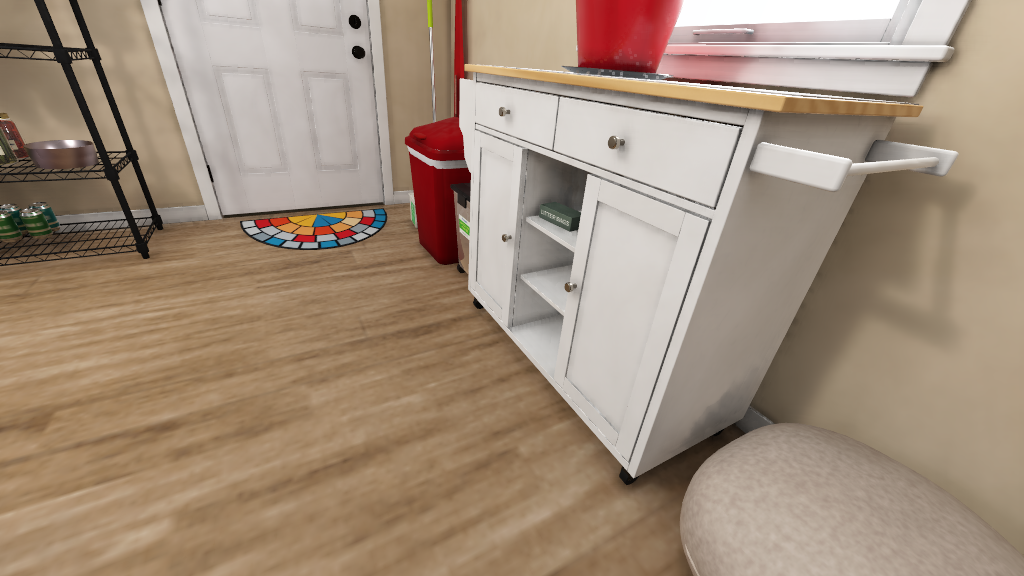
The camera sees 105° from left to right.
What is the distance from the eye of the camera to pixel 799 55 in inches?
33.02

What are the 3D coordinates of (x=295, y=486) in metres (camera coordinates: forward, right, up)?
(0.901, -0.494, -0.453)

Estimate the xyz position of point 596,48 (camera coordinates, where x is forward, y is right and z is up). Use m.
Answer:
(0.880, 0.188, 0.533)

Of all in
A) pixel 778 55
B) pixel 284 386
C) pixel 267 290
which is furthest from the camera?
pixel 267 290

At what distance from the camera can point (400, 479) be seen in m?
0.935

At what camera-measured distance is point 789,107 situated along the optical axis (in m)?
0.496

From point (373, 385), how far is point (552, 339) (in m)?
0.574

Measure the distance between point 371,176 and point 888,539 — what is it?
2.649m

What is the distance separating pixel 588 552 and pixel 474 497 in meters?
0.270

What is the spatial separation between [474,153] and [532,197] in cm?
31.2

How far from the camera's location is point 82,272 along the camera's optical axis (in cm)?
162.4

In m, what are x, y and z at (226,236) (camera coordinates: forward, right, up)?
(2.026, -1.463, 0.264)

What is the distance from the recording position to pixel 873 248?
0.818m

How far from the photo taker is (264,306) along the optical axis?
1.511m

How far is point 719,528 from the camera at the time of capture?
659 mm

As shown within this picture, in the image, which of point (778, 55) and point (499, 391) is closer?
point (778, 55)

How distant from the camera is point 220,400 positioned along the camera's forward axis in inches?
43.33

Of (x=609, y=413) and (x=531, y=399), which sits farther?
(x=531, y=399)

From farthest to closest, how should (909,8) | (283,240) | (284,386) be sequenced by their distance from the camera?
(283,240) → (284,386) → (909,8)

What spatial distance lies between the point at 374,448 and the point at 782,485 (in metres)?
0.877

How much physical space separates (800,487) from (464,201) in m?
1.300

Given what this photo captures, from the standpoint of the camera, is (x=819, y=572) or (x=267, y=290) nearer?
(x=819, y=572)

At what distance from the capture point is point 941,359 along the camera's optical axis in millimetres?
759
